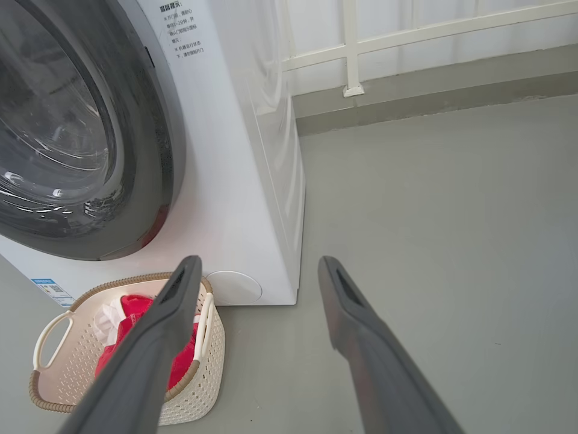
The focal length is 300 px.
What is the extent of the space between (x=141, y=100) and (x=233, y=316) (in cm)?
43.9

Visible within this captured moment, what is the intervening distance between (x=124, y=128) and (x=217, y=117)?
10.5cm

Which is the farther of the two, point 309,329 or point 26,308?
point 26,308

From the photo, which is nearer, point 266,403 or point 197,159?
point 197,159

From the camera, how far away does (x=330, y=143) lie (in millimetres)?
1042

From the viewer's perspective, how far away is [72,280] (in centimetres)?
57.3

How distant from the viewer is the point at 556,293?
51.1 centimetres

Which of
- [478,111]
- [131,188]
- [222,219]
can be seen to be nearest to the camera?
[131,188]

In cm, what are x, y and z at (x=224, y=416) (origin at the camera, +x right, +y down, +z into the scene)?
(-10.0, 31.2, 44.8)

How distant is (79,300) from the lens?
0.50 meters

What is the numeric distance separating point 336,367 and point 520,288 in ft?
1.09

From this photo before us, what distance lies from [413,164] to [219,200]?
0.64 metres

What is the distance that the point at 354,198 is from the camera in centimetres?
79.8

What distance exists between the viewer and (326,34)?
1.06m

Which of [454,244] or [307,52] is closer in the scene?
[454,244]

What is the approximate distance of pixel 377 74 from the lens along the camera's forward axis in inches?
47.65

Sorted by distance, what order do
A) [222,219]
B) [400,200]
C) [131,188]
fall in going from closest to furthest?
[131,188]
[222,219]
[400,200]

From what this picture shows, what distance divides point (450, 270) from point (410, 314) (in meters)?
0.12

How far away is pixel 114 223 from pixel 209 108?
0.731 feet

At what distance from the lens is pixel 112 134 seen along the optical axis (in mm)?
324

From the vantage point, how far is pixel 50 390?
413 millimetres

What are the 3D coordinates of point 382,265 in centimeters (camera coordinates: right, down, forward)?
(18.4, 9.7, 61.9)

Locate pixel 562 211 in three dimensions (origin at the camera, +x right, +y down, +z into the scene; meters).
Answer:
(0.538, -0.010, 0.636)
